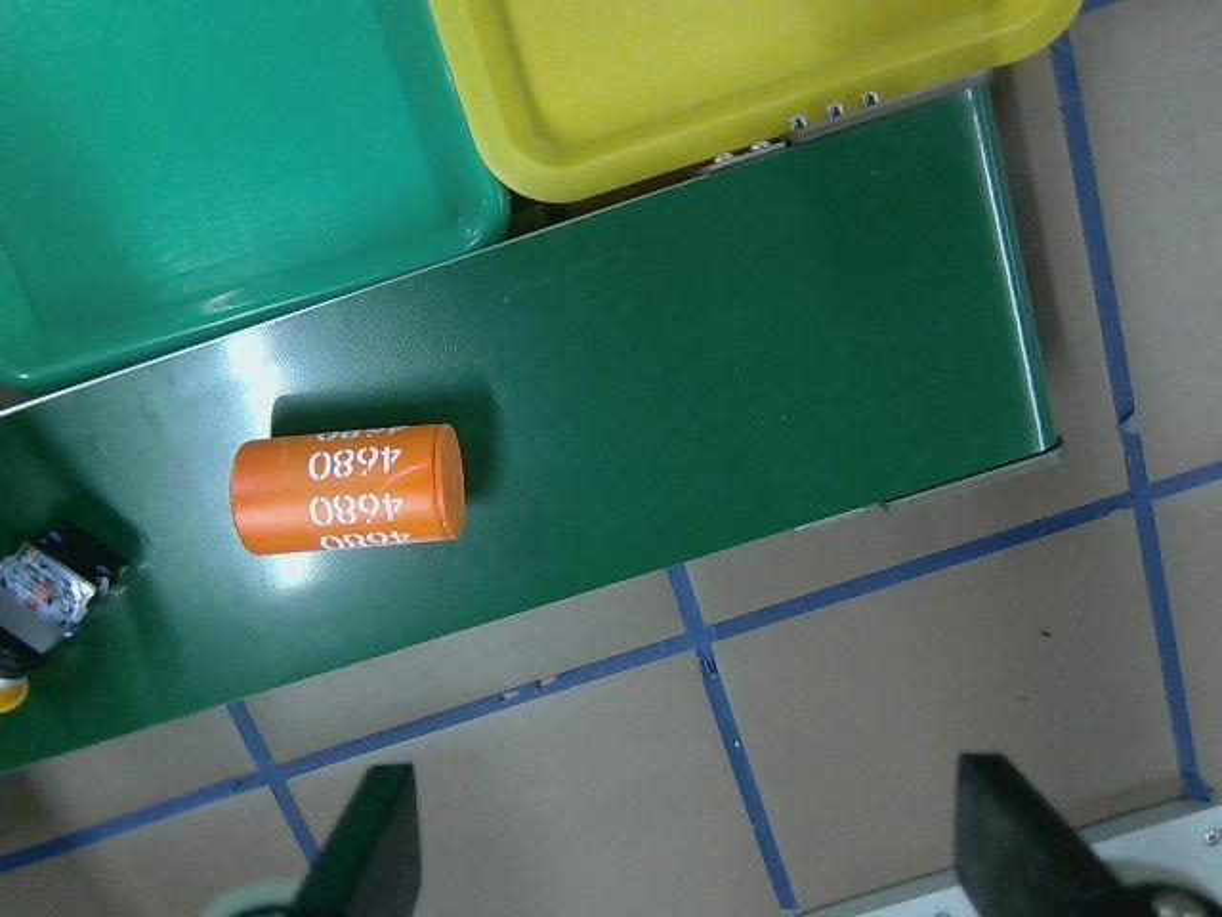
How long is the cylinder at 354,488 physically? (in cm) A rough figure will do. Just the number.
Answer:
9
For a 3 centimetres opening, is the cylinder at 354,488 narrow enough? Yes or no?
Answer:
no
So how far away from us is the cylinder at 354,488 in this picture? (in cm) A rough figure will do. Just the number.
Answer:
35
